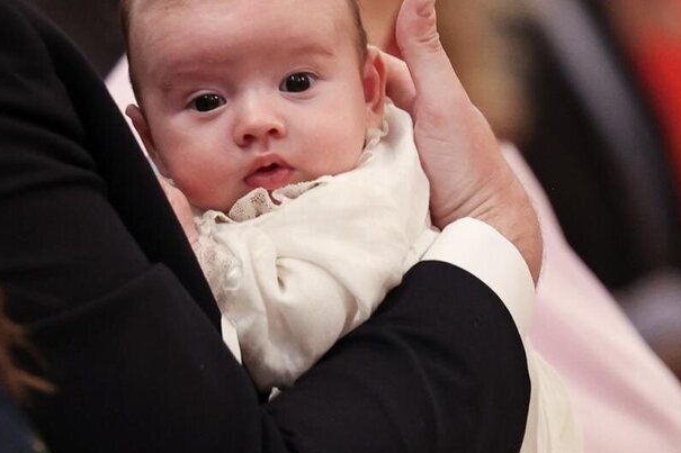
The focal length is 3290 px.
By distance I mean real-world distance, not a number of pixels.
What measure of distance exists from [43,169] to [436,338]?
0.46m

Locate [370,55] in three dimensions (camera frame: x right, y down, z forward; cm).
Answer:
(3, -18, 338)

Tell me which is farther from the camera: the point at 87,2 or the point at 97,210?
the point at 87,2

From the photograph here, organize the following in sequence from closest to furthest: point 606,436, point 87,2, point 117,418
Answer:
point 117,418 → point 606,436 → point 87,2

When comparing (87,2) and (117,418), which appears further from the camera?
(87,2)

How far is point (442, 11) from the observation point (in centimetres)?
520

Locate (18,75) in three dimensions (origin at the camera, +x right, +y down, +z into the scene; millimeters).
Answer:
(-236, -110, 2408)

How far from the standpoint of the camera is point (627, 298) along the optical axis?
5845 millimetres

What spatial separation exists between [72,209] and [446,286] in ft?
1.74

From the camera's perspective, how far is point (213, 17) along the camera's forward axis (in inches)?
123

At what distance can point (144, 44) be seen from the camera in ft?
10.5

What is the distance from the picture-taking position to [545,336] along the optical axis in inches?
176

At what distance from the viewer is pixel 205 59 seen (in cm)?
313

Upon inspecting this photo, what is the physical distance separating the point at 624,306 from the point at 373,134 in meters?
2.55

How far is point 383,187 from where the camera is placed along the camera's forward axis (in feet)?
10.1

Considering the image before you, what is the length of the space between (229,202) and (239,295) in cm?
30

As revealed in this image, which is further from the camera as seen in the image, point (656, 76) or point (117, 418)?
point (656, 76)

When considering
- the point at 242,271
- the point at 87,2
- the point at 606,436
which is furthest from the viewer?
the point at 87,2

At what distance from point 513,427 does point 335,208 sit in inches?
11.2

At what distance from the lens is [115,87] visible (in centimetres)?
417

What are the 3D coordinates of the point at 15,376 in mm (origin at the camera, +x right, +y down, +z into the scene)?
(-218, 100, 2208)

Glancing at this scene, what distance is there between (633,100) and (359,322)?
9.69ft

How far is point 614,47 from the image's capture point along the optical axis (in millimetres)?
5770
